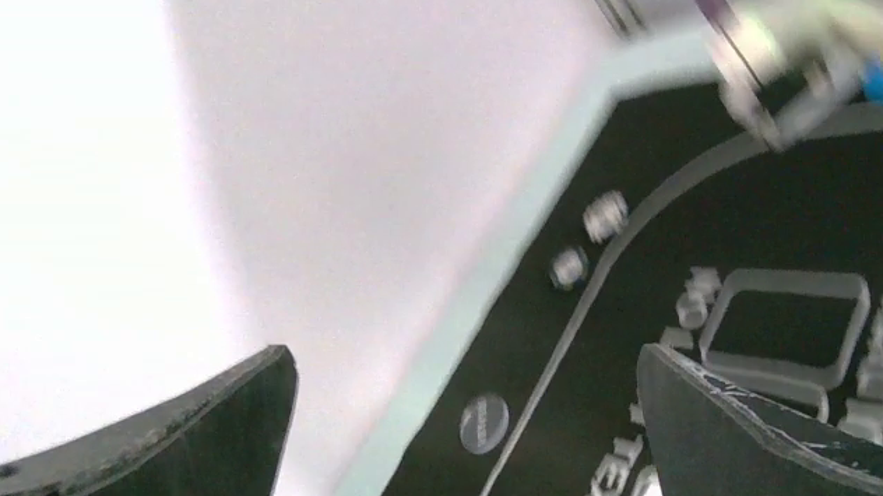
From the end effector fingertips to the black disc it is 0.391 m.
